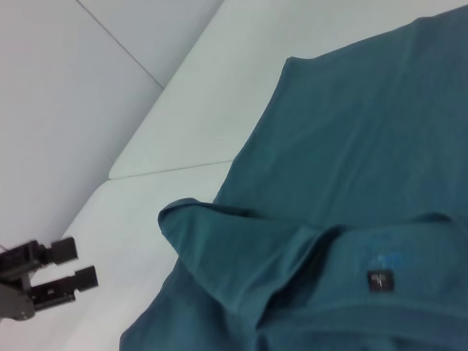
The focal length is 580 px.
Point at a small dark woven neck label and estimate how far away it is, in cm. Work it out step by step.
Position in the image: (379, 278)
Edges: (368, 281), (394, 281)
Span in pixels = 394 - 368 = 26 px
Actual span ≈ 1.8 cm
Distance = focal length · actual span / span in pixels = 580 · 1.8 / 26 = 40.2 cm
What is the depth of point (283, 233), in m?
0.502
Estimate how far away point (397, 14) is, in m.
0.633
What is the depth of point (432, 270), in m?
0.374
